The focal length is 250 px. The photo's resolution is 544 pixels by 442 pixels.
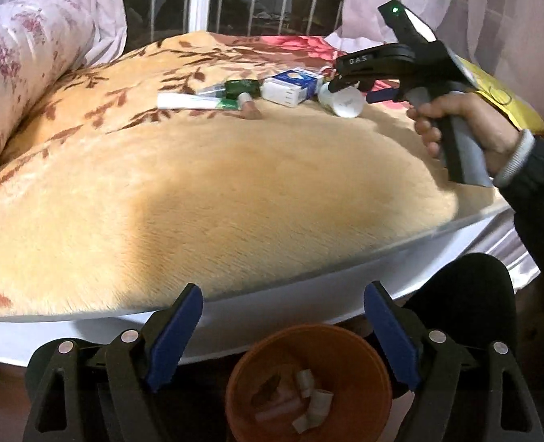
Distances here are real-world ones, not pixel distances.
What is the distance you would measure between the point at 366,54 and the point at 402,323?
0.234 metres

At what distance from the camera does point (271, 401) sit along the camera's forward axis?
0.424 m

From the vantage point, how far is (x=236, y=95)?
0.993 ft

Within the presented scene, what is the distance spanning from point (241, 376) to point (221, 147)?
0.297 m

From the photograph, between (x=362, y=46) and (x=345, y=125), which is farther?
(x=362, y=46)

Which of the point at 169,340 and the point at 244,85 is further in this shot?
the point at 244,85

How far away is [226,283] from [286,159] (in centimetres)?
9.8

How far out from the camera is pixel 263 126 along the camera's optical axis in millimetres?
220

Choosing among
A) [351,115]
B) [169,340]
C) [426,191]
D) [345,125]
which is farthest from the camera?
[351,115]

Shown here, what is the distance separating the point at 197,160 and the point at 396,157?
0.584ft

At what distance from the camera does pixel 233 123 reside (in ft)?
0.740

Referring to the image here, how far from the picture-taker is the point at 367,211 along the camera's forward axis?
17.6cm

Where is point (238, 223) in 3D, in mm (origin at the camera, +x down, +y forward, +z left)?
(2, 153, 21)

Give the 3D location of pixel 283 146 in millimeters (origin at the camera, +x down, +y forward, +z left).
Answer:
(-60, 193, -9)

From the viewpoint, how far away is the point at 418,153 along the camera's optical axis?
22.9cm

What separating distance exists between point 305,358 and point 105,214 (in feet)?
1.473

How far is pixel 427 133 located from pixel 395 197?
0.079 metres

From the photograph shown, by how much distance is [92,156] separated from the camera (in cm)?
17.0

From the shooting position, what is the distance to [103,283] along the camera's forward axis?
4.97 inches

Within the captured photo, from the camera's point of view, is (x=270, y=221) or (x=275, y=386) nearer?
(x=270, y=221)

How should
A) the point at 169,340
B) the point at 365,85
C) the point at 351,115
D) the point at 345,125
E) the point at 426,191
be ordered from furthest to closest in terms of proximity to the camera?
the point at 365,85, the point at 351,115, the point at 345,125, the point at 426,191, the point at 169,340

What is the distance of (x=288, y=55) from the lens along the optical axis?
0.521 m

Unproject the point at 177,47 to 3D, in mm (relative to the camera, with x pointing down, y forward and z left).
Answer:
(-444, 488, 249)
